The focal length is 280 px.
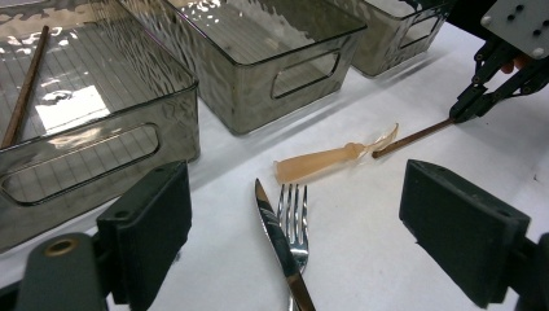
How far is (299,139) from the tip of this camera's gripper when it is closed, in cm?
15.7

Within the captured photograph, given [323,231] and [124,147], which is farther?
[124,147]

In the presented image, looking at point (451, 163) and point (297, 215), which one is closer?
point (297, 215)

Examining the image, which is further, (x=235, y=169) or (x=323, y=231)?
(x=235, y=169)

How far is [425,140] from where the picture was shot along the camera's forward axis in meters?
0.292

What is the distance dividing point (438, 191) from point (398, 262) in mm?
148

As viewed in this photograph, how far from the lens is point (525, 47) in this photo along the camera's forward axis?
0.245m

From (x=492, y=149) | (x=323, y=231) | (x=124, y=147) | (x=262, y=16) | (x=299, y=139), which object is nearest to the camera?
(x=323, y=231)

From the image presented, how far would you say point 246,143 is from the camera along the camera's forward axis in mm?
256

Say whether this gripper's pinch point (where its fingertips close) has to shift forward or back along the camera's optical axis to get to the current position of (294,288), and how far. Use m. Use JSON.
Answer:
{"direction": "forward", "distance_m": 0.063}

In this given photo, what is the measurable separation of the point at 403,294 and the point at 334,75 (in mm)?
207

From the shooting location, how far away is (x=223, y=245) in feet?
0.637

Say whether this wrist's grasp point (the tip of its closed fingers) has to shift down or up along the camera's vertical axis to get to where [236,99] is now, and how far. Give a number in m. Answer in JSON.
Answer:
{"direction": "up", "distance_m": 0.053}

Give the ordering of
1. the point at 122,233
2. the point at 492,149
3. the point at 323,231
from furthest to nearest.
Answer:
the point at 492,149
the point at 323,231
the point at 122,233

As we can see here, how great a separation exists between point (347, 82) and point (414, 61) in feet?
0.429

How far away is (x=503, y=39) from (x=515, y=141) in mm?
122

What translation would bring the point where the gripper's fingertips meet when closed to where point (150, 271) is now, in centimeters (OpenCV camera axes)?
(-4.0, 2.1, -4.4)

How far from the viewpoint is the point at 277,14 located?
359 millimetres

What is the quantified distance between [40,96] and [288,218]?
0.250 m

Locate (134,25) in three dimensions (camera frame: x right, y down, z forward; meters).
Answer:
(-0.117, -0.109, 0.232)

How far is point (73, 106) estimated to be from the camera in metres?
0.253

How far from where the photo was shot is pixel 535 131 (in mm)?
328

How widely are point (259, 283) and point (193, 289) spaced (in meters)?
0.041

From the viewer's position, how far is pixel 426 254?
0.691 ft

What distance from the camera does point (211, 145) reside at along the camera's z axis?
24.9cm

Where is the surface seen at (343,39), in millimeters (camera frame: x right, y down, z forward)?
(63, -106, 255)

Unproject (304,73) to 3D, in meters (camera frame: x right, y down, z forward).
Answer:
(0.036, -0.098, 0.335)
